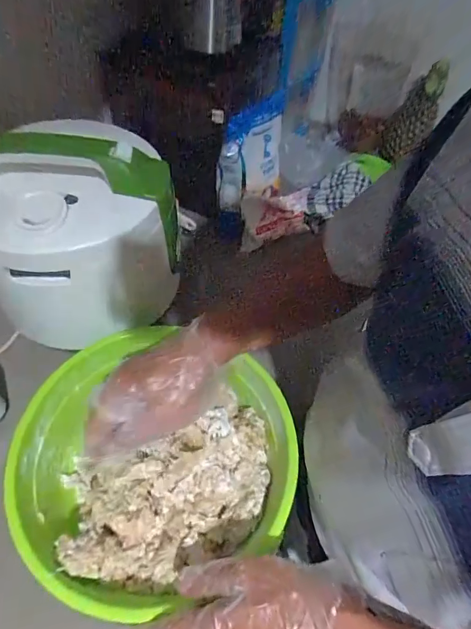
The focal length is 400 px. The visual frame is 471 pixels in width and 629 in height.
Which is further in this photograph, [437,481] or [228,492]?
[228,492]

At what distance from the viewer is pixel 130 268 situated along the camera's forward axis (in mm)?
549

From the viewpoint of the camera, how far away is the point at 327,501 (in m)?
0.36

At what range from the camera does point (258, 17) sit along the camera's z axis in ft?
2.21

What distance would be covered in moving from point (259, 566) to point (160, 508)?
153 mm

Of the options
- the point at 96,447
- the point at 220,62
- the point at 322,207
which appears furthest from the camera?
the point at 322,207

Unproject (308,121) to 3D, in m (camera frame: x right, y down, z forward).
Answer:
(0.187, -0.492, 1.010)

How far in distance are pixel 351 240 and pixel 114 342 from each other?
0.30m

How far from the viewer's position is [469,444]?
21.7 cm

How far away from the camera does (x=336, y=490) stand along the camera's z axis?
0.34 metres

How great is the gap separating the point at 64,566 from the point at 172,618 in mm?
117

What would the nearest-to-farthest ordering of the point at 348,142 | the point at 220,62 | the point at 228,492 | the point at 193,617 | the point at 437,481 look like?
the point at 437,481, the point at 193,617, the point at 228,492, the point at 220,62, the point at 348,142

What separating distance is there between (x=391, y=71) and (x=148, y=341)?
0.86 m

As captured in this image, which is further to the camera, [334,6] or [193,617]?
[334,6]

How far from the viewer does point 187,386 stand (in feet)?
1.15

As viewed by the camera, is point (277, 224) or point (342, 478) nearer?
point (342, 478)

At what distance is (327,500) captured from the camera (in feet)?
1.18

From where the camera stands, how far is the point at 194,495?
440 millimetres

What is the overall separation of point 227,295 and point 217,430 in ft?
0.77

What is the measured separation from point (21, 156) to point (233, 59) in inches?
17.21

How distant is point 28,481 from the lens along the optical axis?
42.4cm

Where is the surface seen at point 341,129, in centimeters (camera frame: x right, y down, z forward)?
(26.0, -45.3, 97.3)

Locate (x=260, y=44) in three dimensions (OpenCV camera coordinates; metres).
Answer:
(0.046, -0.495, 0.728)
